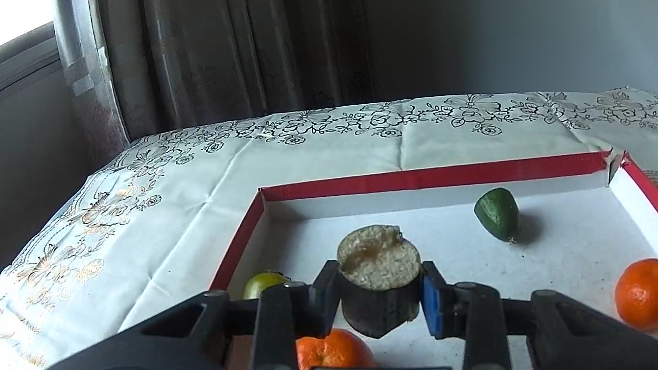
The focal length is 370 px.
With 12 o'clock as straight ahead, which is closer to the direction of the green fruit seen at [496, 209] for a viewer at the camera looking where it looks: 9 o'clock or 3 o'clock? 3 o'clock
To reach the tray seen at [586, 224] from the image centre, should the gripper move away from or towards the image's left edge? Away from
